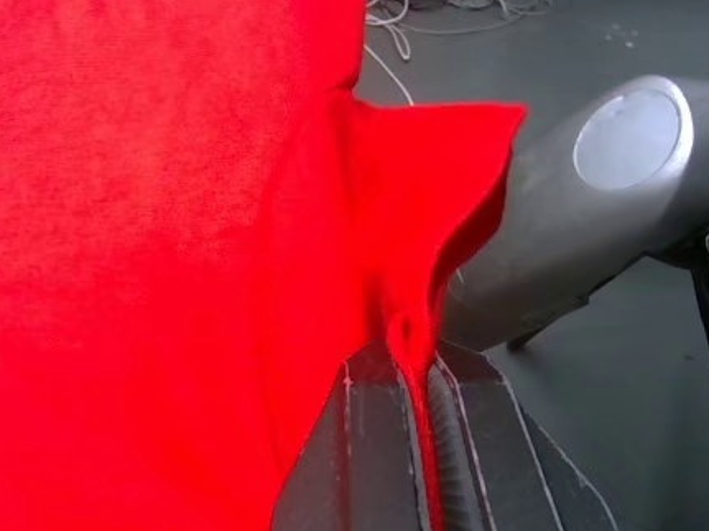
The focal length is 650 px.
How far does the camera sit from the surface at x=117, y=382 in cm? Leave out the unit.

12.7

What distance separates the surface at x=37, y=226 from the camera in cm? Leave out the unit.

16.0

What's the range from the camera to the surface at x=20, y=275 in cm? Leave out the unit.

15.0

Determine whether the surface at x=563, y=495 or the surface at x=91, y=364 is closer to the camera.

surface at x=563, y=495

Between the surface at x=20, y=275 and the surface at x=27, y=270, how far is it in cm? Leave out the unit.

0.2

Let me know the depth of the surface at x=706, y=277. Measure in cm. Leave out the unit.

31.5

